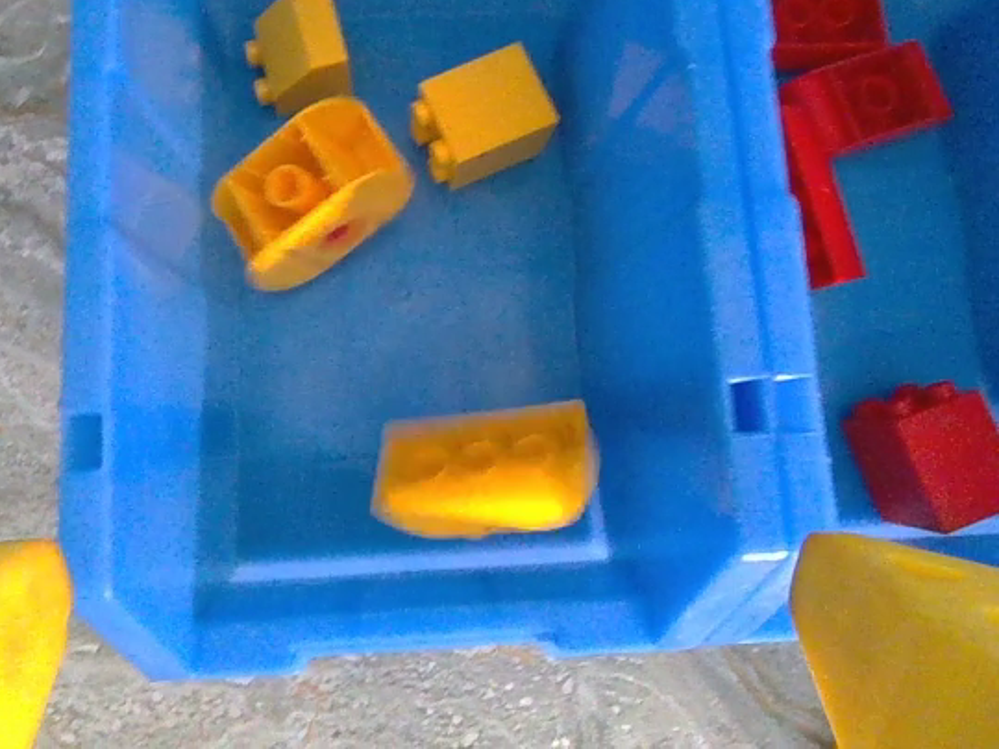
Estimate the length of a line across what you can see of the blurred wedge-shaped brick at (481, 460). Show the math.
Physical size ≈ 3.4 cm
Opposite edges: (476, 415), (491, 533)
Size in the image = √((491 − 476)² + (533 − 415)²) = 119 px
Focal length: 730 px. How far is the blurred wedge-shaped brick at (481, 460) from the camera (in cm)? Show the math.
Depth = focal length × physical size / size in the image = 730 × 3.4 / 119 = 20.9 cm
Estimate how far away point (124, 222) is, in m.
0.17
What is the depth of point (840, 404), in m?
0.27
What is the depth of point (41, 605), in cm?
8.8
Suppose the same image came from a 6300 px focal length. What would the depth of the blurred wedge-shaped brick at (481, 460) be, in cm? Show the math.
Depth = focal length × physical size / size in the image = 6300 × 3.4 / 119 = 180.0 cm
